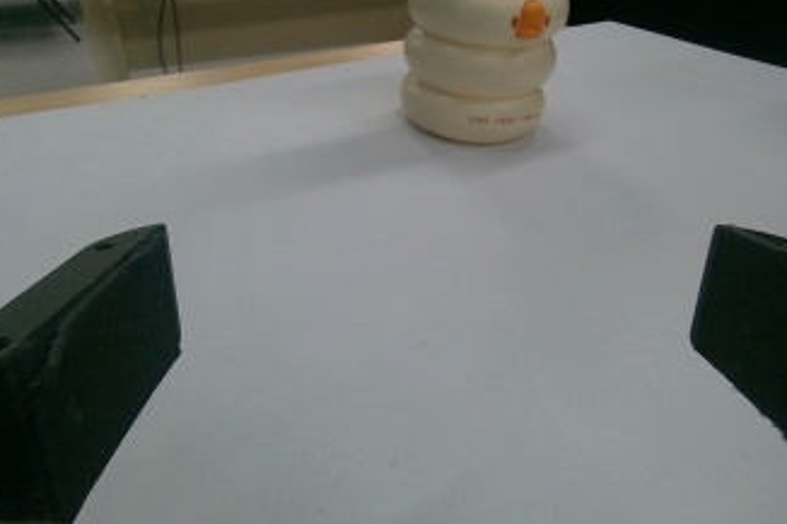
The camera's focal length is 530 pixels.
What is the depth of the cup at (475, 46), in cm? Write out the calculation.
True span ≈ 9.6 cm
Opposite edges: (410, 33), (554, 63)
Span in the image = sqrt((554 - 410)^2 + (63 - 33)^2) = 147 px
Distance = focal length * true span / span in the image = 530 * 9.6 / 147 = 34.6 cm
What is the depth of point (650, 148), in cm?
37.7
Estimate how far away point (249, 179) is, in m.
0.31
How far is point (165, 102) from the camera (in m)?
0.40
